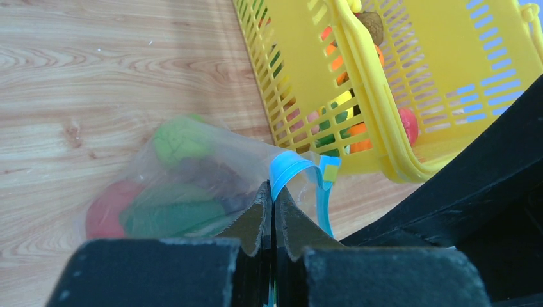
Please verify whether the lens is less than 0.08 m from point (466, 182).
No.
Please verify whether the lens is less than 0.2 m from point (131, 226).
No.
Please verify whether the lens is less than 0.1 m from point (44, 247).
No.
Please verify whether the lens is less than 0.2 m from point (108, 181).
No.
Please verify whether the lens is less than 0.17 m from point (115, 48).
No.
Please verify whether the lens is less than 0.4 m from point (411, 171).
Yes.
